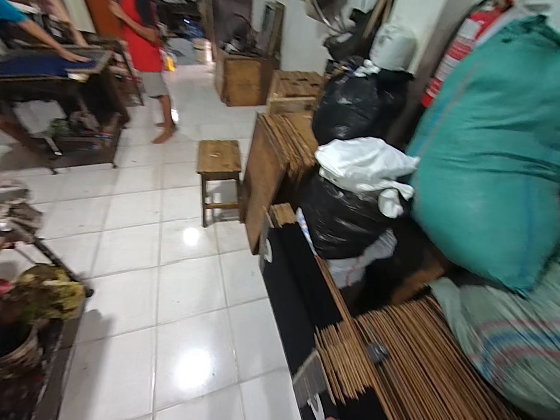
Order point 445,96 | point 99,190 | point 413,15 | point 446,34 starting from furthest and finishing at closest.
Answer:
1. point 99,190
2. point 413,15
3. point 446,34
4. point 445,96

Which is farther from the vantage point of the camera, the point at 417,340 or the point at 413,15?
the point at 413,15

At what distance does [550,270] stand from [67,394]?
78.38 inches

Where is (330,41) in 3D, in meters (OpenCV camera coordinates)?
(0.352, -1.167, 1.661)

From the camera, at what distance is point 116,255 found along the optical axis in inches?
67.80

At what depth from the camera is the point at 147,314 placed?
144.4cm

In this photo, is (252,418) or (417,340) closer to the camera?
(417,340)

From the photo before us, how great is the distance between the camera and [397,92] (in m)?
1.271

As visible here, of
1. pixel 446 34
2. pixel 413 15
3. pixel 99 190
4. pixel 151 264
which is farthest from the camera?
pixel 99 190

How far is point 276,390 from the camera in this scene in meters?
1.228

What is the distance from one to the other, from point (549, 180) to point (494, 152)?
151mm

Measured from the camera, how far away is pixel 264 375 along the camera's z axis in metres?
1.263

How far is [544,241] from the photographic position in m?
0.718

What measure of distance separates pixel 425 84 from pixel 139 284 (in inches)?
80.00

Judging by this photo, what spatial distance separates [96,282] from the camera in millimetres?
1539

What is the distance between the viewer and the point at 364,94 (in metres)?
1.106

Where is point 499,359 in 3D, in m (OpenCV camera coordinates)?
(0.669, 0.456, 0.734)

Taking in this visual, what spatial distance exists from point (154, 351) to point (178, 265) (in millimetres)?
520

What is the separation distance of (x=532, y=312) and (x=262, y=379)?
1.150 meters

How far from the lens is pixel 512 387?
2.345ft

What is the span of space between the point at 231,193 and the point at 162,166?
82.7cm

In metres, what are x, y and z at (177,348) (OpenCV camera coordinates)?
(-0.568, 0.764, 1.335)
